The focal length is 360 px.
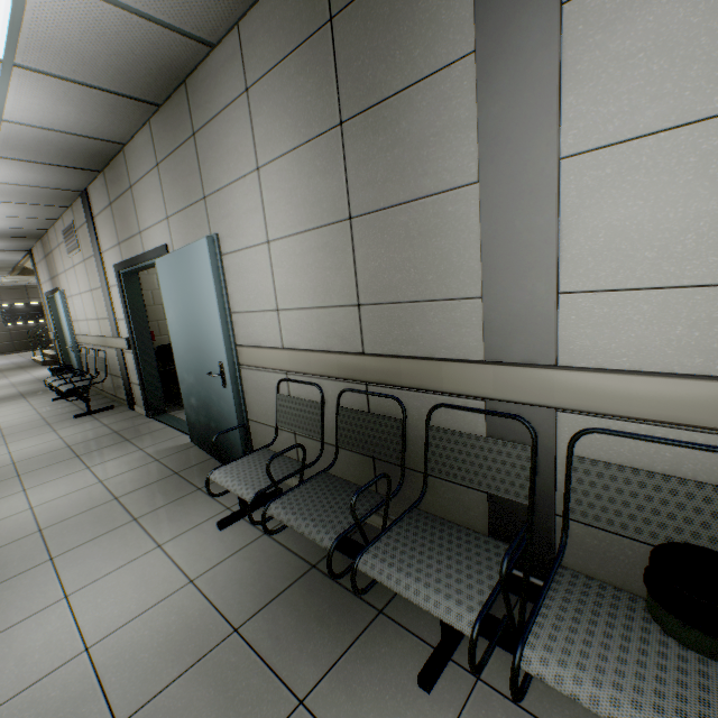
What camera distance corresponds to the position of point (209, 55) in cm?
259

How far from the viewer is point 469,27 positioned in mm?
1430

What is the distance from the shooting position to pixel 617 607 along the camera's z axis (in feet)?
3.85

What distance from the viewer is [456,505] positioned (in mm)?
1952

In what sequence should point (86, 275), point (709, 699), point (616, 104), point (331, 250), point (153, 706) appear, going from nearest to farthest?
point (709, 699) → point (616, 104) → point (153, 706) → point (331, 250) → point (86, 275)

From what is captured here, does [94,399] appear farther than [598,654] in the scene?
Yes

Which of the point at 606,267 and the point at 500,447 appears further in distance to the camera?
the point at 500,447

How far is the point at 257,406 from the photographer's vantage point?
3158mm

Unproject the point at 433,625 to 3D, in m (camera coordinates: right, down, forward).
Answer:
(0.35, 1.24, 1.67)

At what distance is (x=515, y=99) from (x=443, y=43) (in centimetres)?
45

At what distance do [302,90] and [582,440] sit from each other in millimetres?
2335

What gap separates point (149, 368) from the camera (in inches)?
202

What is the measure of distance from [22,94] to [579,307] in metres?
4.20

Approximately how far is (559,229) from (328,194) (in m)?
1.29

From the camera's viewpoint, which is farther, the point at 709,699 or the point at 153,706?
the point at 153,706

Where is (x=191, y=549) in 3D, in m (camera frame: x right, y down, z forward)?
(-1.10, 1.24, 2.35)

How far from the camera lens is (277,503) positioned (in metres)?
1.95

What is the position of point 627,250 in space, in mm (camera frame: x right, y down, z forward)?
(932, -375, 1245)

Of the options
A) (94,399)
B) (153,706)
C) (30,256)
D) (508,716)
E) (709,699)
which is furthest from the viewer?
(30,256)

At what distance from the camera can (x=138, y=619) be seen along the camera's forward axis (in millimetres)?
1854

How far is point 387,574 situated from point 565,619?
609mm

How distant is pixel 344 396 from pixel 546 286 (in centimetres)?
138

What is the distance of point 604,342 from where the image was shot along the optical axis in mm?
1346
